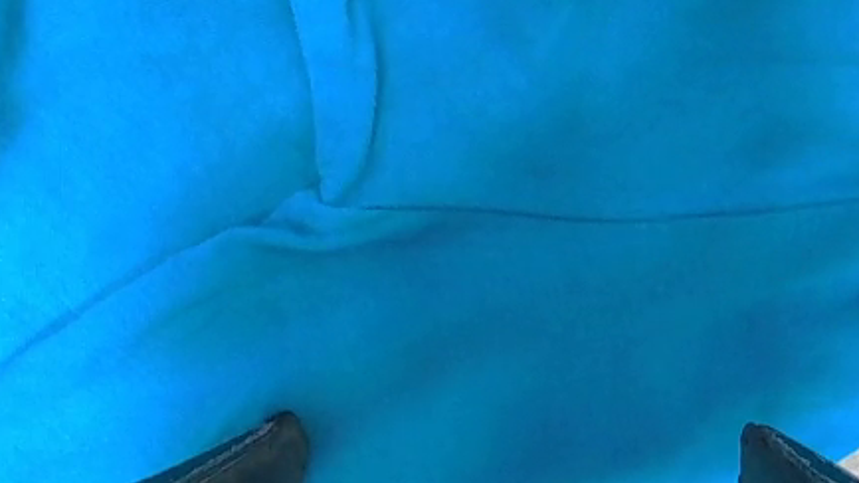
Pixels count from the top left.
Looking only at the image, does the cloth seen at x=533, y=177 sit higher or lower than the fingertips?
higher
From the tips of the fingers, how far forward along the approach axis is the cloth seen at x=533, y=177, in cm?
3.4
